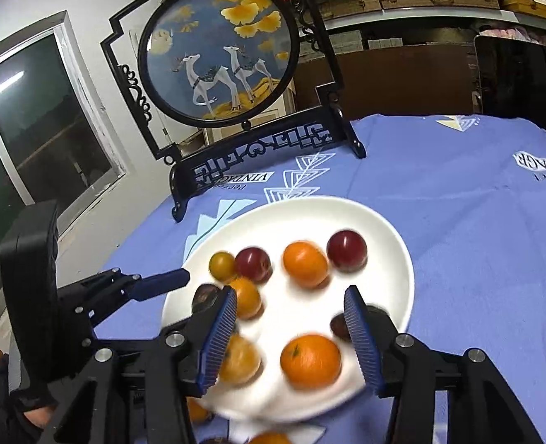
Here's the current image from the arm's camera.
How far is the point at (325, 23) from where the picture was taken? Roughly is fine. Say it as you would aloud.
Thirty-four inches
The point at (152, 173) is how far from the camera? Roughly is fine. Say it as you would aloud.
Fifty-three inches
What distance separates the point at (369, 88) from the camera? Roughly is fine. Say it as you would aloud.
Thirty-eight inches
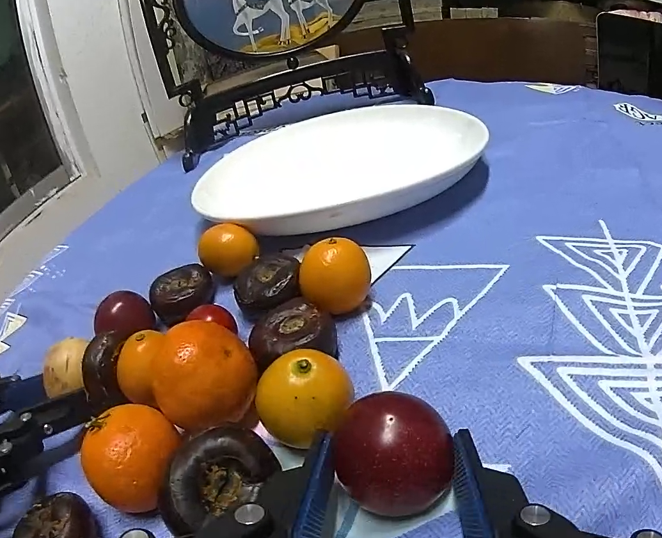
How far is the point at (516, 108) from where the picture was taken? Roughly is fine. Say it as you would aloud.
Nineteen inches
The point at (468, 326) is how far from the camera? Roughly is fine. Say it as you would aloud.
Seven inches
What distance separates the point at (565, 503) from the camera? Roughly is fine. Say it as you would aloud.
Four inches
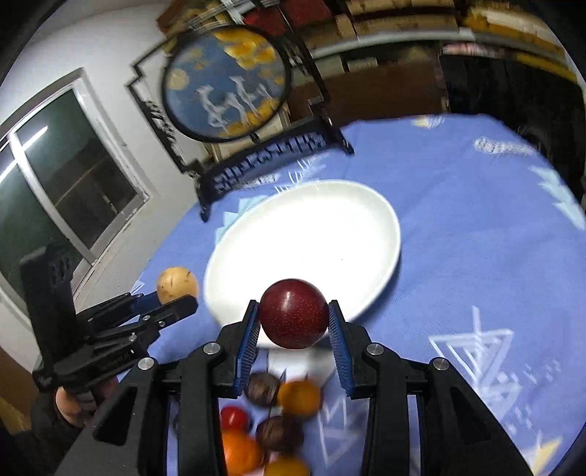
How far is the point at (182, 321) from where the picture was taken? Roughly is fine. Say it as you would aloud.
Twelve inches
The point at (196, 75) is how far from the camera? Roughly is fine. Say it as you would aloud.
Fourteen inches
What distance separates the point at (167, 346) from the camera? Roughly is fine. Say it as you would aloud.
Eleven inches
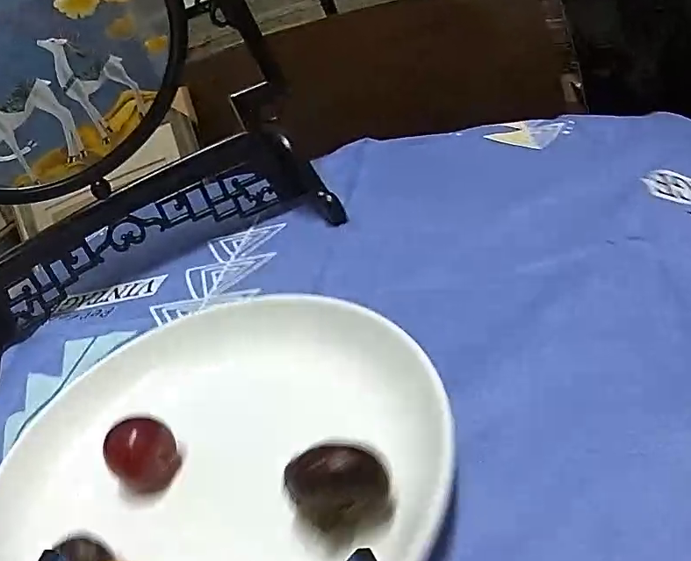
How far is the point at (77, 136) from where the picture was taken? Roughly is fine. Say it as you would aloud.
Eighteen inches
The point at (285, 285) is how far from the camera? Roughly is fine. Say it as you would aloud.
Seventeen inches
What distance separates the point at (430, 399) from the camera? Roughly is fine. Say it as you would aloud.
Nine inches
